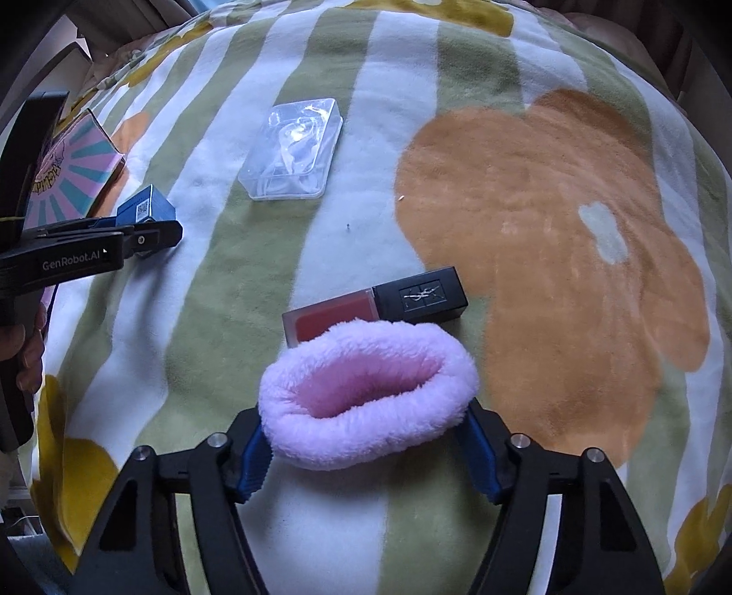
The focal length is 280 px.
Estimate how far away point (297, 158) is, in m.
0.165
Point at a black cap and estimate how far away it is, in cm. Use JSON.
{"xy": [433, 296], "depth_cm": 11.6}
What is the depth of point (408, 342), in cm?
8.5
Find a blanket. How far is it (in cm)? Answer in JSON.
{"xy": [504, 149], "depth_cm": 14.8}
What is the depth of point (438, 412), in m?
0.075
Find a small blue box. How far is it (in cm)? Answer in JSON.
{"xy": [148, 205], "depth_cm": 13.0}
